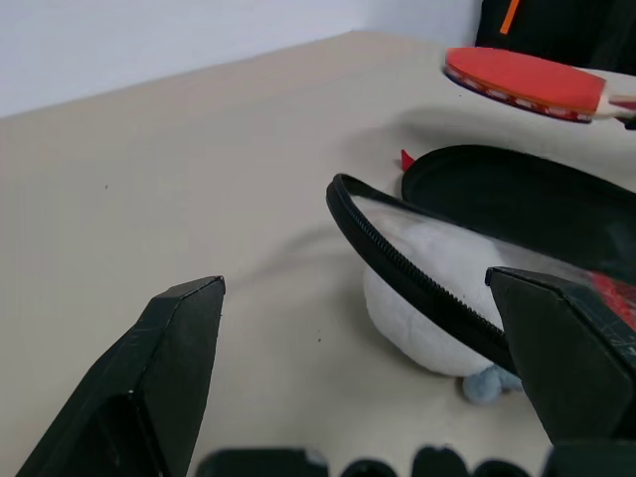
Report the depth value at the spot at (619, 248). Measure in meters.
About 0.281 meters.
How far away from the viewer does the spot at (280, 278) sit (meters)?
About 0.241 meters.
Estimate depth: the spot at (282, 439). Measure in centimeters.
About 16.8 centimeters.
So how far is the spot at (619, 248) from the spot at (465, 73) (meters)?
About 0.173 meters.
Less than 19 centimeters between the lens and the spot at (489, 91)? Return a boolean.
False
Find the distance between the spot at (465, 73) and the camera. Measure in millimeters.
About 306 millimeters.
